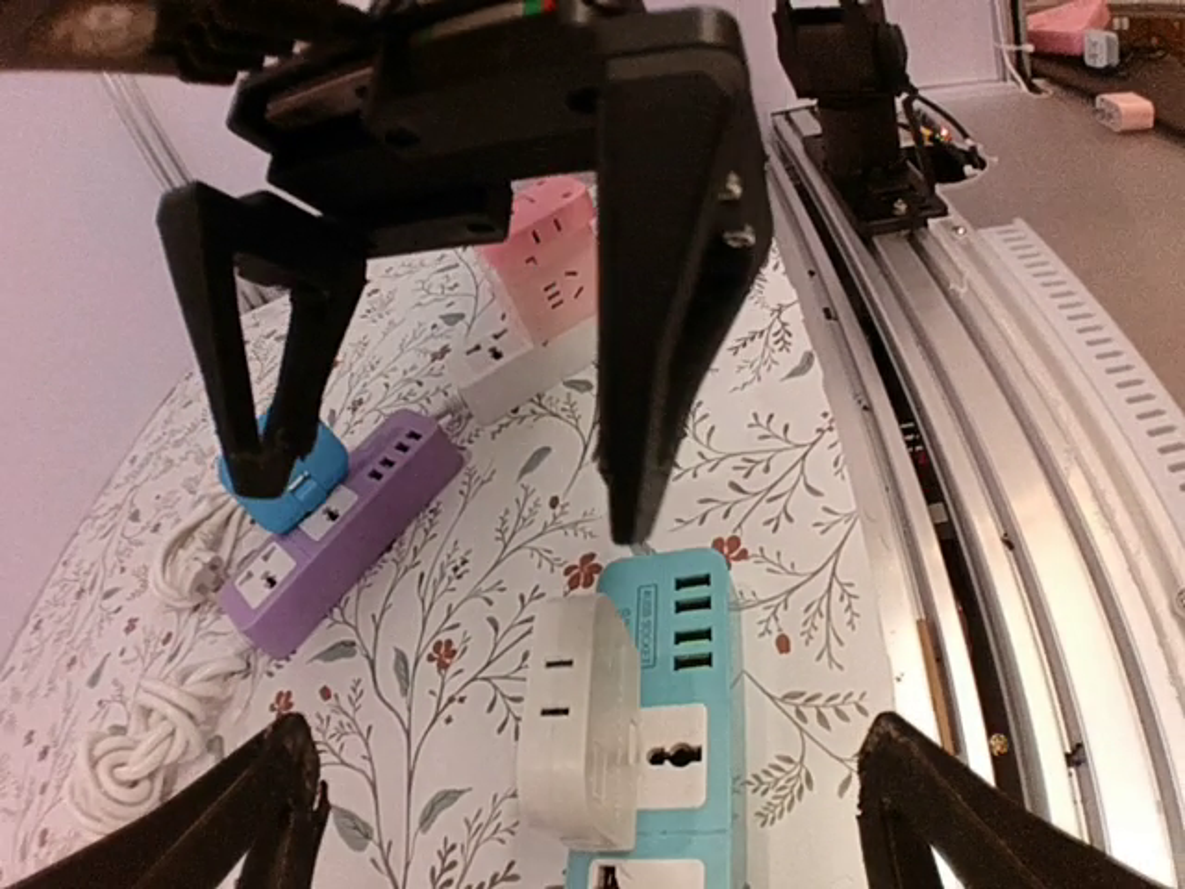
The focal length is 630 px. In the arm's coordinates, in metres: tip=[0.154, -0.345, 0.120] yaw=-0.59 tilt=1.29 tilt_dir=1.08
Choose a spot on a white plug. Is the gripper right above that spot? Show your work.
White plug: pixel (578, 741)
Where the gripper would land: (692, 850)
Error right in the image: about -0.014 m
Error up in the image: about 0.018 m
Image right, in the arm's axes = (cos(yaw), sin(yaw)) = (cos(-0.59), sin(-0.59)) = (0.831, -0.556)
Image up, in the arm's axes = (-sin(yaw), cos(yaw)) = (0.556, 0.831)
Move = error right * image right + error up * image up = -0.014 * (0.831, -0.556) + 0.018 * (0.556, 0.831) = (-0.002, 0.023) m
New position = tip + move = (0.154, -0.345) + (-0.002, 0.023) = (0.152, -0.322) m
Distance to move = sqrt((-0.002)^2 + 0.023^2) = 0.023 m
Lined up (within 0.02 m)? 0.023 >= 0.02, so no
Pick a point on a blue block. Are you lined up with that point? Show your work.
Blue block: pixel (323, 471)
Where the gripper would land: (692, 850)
Error right in the image: about -0.178 m
Error up in the image: about 0.194 m
Image right, in the arm's axes = (cos(yaw), sin(yaw)) = (cos(-0.59), sin(-0.59)) = (0.831, -0.556)
Image up, in the arm's axes = (-sin(yaw), cos(yaw)) = (0.556, 0.831)
Move = error right * image right + error up * image up = -0.178 * (0.831, -0.556) + 0.194 * (0.556, 0.831) = (-0.040, 0.260) m
New position = tip + move = (0.154, -0.345) + (-0.040, 0.260) = (0.114, -0.085) m
Distance to move = sqrt((-0.040)^2 + 0.260^2) = 0.263 m
Lined up (within 0.02 m)? 0.263 >= 0.02, so no
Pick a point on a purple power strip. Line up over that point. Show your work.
Purple power strip: pixel (286, 591)
Where the gripper would land: (692, 850)
Error right in the image: about -0.193 m
Error up in the image: about 0.128 m
Image right, in the arm's axes = (cos(yaw), sin(yaw)) = (cos(-0.59), sin(-0.59)) = (0.831, -0.556)
Image up, in the arm's axes = (-sin(yaw), cos(yaw)) = (0.556, 0.831)
Move = error right * image right + error up * image up = -0.193 * (0.831, -0.556) + 0.128 * (0.556, 0.831) = (-0.089, 0.214) m
New position = tip + move = (0.154, -0.345) + (-0.089, 0.214) = (0.065, -0.131) m
Distance to move = sqrt((-0.089)^2 + 0.214^2) = 0.232 m
Lined up to begin with (within 0.02 m)? 0.232 >= 0.02, so no
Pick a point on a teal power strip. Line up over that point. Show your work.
Teal power strip: pixel (673, 597)
Where the gripper would land: (692, 850)
Error right in the image: about 0.001 m
Error up in the image: about 0.088 m
Image right, in the arm's axes = (cos(yaw), sin(yaw)) = (cos(-0.59), sin(-0.59)) = (0.831, -0.556)
Image up, in the arm's axes = (-sin(yaw), cos(yaw)) = (0.556, 0.831)
Move = error right * image right + error up * image up = 0.001 * (0.831, -0.556) + 0.088 * (0.556, 0.831) = (0.050, 0.073) m
New position = tip + move = (0.154, -0.345) + (0.050, 0.073) = (0.204, -0.272) m
Distance to move = sqrt(0.050^2 + 0.073^2) = 0.088 m
Lined up to begin with (within 0.02 m)? 0.088 >= 0.02, so no
